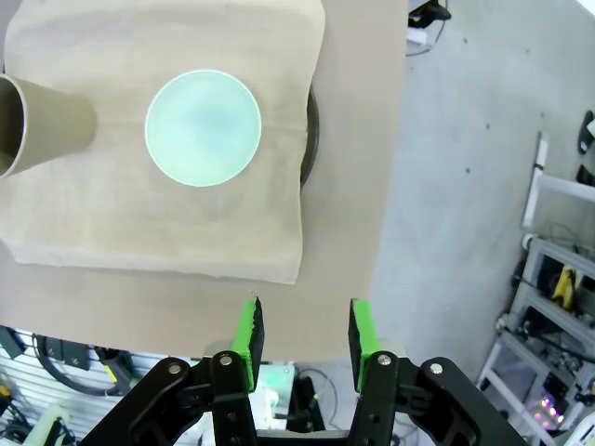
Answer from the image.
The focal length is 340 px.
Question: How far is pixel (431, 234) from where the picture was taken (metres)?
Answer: 1.464 m or so.

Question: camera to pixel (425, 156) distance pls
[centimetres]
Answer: Maybe 135.1 cm.

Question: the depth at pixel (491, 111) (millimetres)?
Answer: The depth is 1336 mm.

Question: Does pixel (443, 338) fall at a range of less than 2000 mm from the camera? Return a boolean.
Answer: True

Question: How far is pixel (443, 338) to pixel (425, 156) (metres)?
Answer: Straight line: 0.986 m.

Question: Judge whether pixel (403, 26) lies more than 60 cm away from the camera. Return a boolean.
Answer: False

